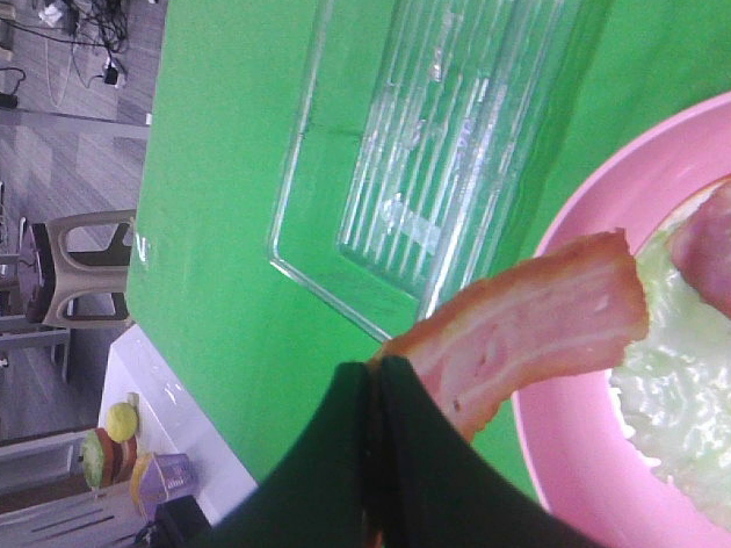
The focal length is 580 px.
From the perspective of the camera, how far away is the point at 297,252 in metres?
0.360

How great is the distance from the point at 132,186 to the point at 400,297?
2169 mm

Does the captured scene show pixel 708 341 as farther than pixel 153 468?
No

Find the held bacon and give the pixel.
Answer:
(526, 331)

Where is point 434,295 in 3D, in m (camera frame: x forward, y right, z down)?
(0.261, 0.031, 0.010)

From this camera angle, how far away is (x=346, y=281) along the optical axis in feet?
1.132

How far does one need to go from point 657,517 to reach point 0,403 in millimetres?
4356

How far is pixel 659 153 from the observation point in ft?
0.712

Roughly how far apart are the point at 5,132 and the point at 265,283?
158.26 inches

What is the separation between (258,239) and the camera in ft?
1.482

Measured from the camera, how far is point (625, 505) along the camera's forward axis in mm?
238

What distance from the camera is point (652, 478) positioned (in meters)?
0.233

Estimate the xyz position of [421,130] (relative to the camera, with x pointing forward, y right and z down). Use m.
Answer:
(0.327, 0.032, -0.081)

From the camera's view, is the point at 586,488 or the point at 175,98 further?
the point at 175,98

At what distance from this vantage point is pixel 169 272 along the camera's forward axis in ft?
1.861

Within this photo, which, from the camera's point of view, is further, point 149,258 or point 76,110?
point 76,110

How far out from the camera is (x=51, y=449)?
1347 millimetres

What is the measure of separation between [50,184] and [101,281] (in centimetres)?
150.4
